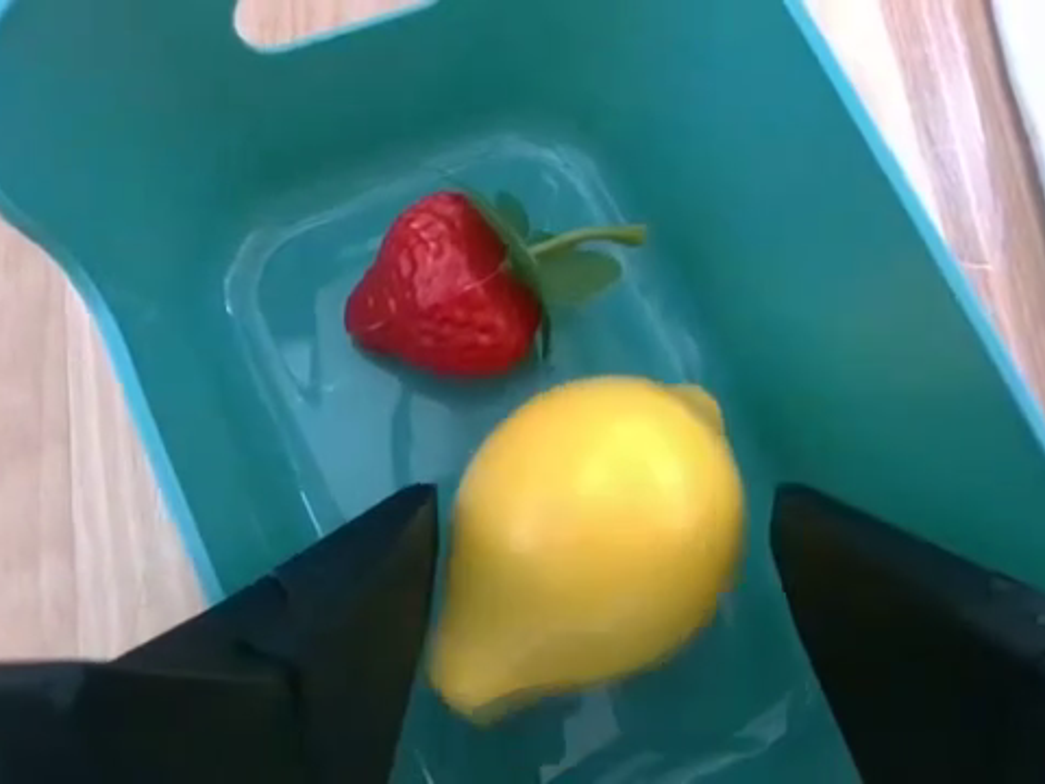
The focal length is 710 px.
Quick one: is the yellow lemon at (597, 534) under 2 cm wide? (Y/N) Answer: N
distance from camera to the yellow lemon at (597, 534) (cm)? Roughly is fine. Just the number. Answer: 9
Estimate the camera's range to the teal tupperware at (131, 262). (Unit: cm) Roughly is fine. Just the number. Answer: 10
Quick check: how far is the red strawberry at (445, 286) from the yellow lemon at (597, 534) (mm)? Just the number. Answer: 48
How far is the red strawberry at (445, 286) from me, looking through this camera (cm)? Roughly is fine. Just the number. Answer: 11
